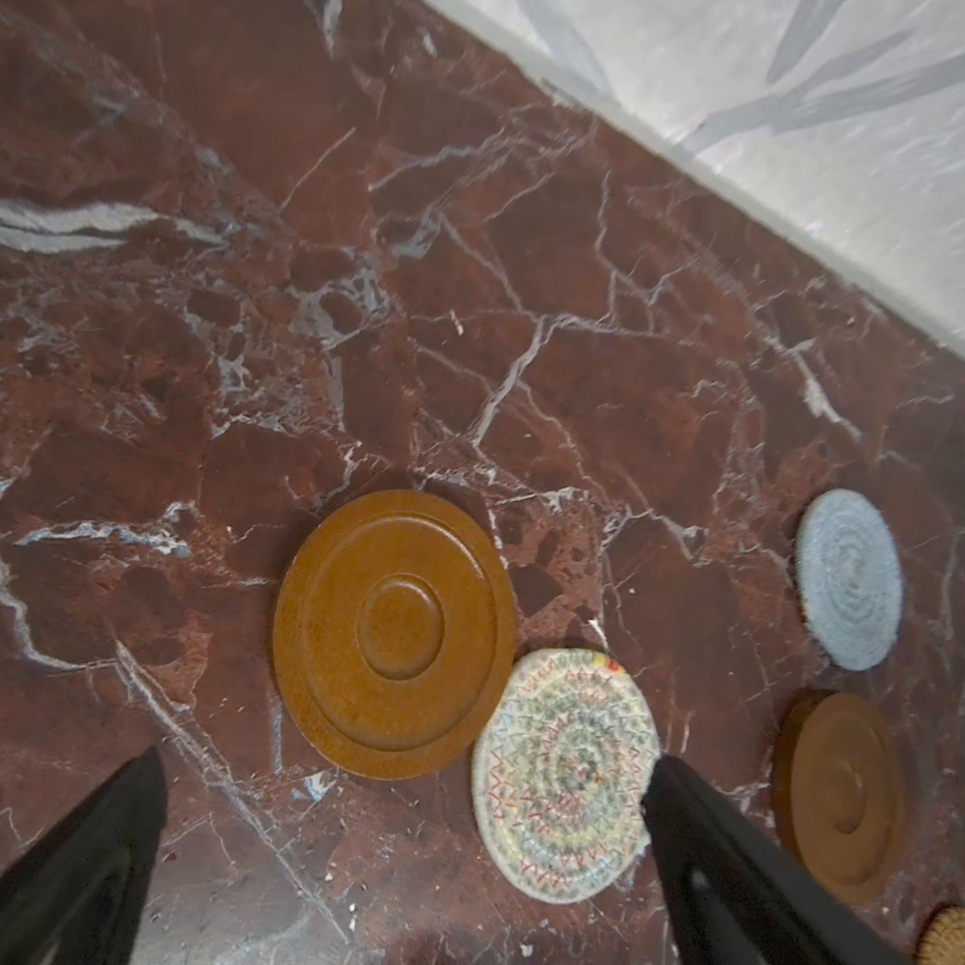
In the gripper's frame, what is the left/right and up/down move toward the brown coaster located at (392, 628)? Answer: Left by 0.2 centimetres / down by 6.7 centimetres.
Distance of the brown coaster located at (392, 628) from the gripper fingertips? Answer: 13.5 centimetres.
